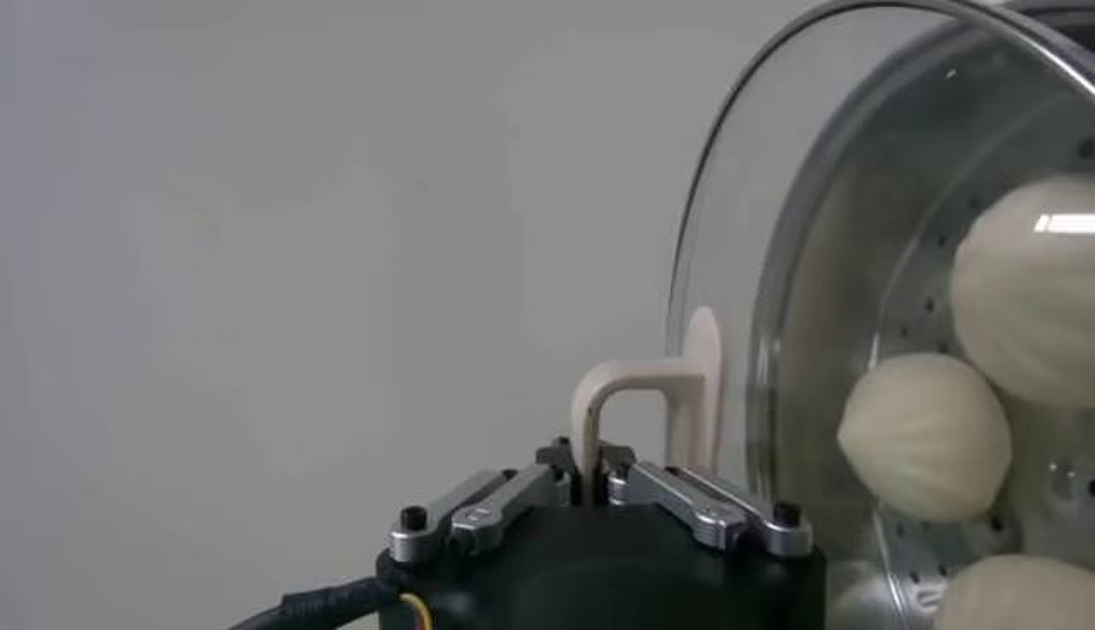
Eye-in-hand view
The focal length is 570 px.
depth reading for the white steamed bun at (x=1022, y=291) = 17.6 cm
